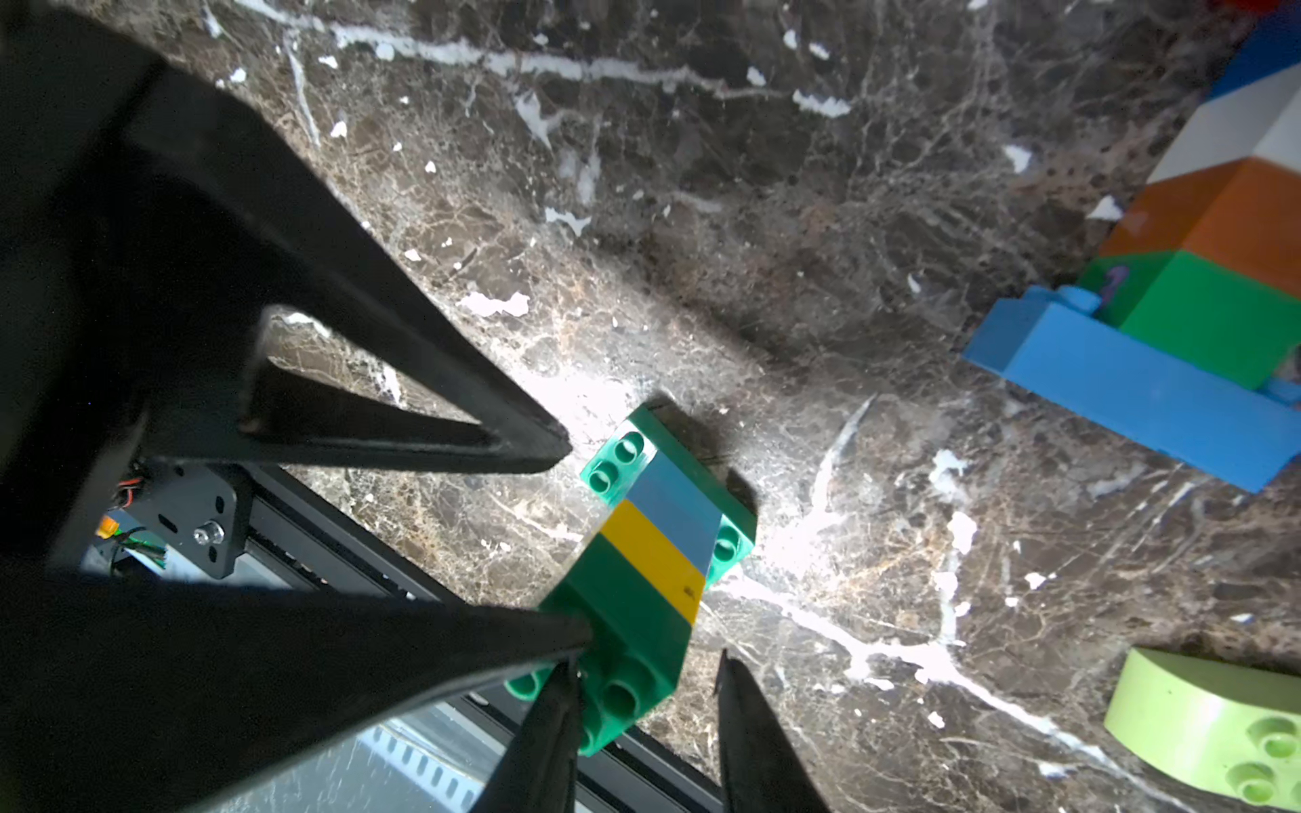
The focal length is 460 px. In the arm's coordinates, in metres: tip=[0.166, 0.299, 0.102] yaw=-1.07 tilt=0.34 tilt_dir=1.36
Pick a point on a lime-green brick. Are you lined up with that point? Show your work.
Lime-green brick: at (1176, 280)
Where the gripper would land: (647, 678)
Gap right in the image ≈ 0.110 m
Gap up in the image ≈ 0.076 m
Image right, in the arm's axes = (cos(yaw), sin(yaw)) = (cos(-1.07), sin(-1.07)) = (0.480, -0.877)
Image up, in the arm's axes = (-sin(yaw), cos(yaw)) = (0.877, 0.480)
Move = gap right × image right + gap up × image up = 0.110 × (0.480, -0.877) + 0.076 × (0.877, 0.480) = (0.119, -0.060) m
Target = tip + move = (0.166, 0.299) + (0.119, -0.060) = (0.285, 0.239) m
Length of the move = √(0.119² + (-0.060)²) = 0.133 m
Lined up (within 0.02 m)? 0.133 ≥ 0.02, so no
